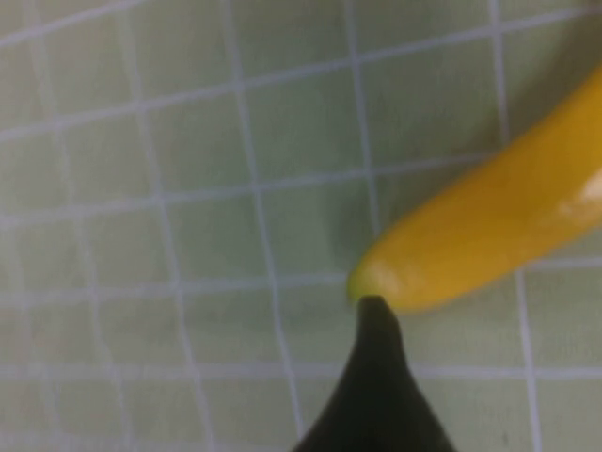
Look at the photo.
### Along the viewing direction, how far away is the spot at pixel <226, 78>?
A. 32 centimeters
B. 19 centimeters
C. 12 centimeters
B

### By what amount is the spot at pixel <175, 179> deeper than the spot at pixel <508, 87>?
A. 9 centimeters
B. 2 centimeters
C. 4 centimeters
C

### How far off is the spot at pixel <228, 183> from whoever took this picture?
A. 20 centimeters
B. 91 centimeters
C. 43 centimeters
A

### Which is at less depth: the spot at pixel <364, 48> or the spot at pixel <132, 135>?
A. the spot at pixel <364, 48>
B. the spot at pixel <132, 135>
A

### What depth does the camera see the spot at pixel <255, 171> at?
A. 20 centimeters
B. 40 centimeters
A

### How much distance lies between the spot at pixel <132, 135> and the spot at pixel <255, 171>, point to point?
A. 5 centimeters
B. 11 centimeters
A

